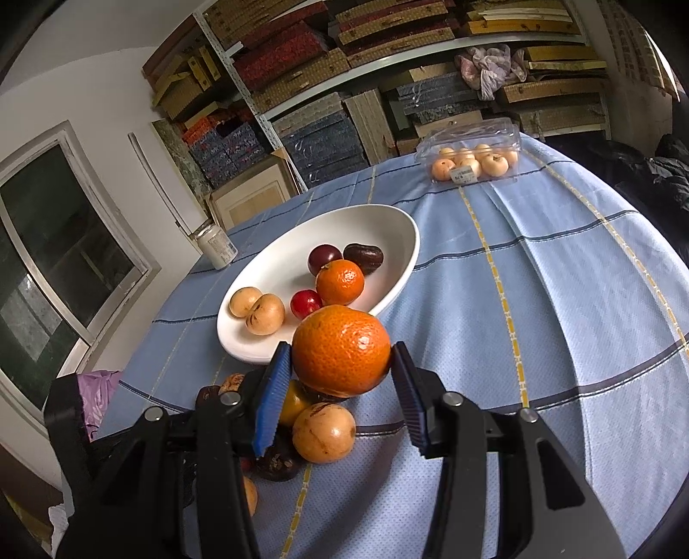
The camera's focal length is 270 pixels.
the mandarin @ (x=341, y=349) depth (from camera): 105 millimetres
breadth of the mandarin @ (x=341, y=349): 43 millimetres
